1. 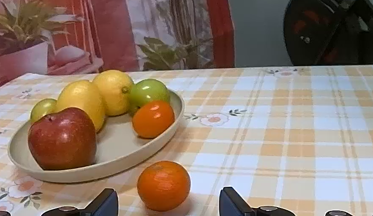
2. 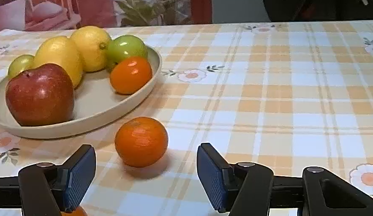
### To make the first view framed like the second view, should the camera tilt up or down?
down

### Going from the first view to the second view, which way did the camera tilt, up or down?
down

